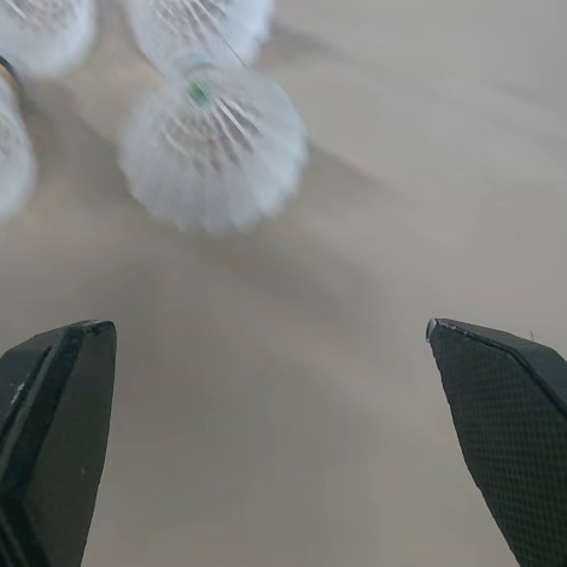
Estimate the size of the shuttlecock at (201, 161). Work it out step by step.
Real size ≈ 7.0 cm
Endpoints: (150, 212), (279, 87)
Size in pixels = √((279 - 150)² + (212 - 87)²) = 180 px
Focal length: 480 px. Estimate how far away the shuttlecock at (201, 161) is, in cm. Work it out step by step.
Depth = focal length · real size / size in pixels = 480 · 7.0 / 180 = 18.7 cm
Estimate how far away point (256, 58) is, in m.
0.231
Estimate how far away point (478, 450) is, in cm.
8.3
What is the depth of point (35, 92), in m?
0.211
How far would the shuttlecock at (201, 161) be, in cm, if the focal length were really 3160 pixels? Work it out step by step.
Depth = focal length · real size / size in pixels = 3160 · 7.0 / 180 = 122.9 cm
